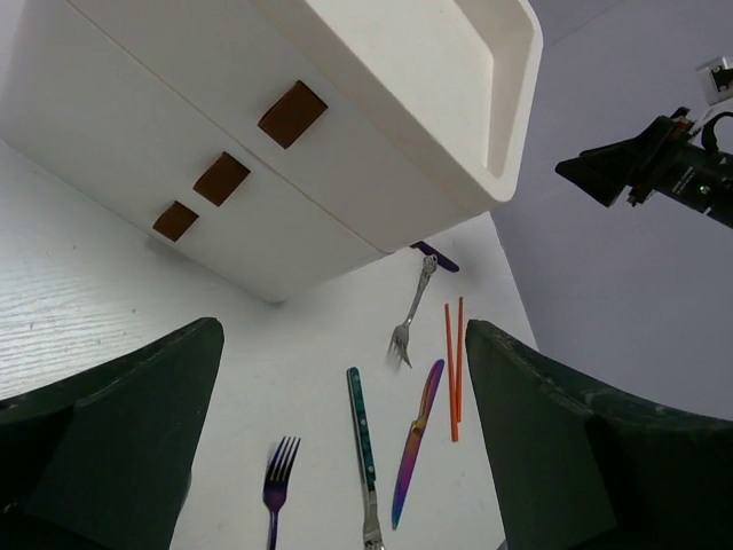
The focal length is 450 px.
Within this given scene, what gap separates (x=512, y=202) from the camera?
2.917 feet

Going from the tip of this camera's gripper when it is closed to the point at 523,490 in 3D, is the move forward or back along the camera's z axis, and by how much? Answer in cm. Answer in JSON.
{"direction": "back", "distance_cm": 5.1}

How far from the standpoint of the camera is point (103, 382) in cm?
9.0

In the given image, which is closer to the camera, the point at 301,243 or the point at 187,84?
the point at 187,84

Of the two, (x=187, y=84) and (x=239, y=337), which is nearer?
(x=187, y=84)

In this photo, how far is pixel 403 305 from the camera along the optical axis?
1.907ft

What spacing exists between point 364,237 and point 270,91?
12.3 centimetres

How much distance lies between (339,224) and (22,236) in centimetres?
22.2

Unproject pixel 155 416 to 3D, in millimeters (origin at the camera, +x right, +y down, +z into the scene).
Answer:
(-47, 32, 104)

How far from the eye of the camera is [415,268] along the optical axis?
2.048 ft

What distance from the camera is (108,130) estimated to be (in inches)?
11.15

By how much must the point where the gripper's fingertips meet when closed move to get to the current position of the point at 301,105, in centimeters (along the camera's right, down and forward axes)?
(-2.4, -10.8, 8.7)

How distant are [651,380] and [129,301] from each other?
2.693ft

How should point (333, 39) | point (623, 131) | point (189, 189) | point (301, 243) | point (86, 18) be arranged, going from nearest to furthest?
point (333, 39), point (86, 18), point (189, 189), point (301, 243), point (623, 131)

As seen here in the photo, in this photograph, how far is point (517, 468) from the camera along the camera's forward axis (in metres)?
0.103

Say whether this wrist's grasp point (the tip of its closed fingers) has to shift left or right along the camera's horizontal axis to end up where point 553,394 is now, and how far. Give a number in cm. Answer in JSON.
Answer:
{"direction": "right", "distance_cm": 4.2}

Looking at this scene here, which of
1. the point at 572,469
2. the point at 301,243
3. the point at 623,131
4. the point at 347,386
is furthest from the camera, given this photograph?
the point at 623,131

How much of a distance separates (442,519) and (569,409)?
1.670ft

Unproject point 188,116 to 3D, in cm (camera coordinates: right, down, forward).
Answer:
(-9.9, -9.5, 26.0)

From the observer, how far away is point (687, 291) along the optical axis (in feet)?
2.358

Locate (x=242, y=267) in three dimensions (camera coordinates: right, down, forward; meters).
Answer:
(-0.101, -0.010, 0.391)

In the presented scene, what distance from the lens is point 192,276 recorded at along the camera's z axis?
392 millimetres

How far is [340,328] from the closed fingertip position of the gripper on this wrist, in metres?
0.347

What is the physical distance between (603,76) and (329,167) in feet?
2.304

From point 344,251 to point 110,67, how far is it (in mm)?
187

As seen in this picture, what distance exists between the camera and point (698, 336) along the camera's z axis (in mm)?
718
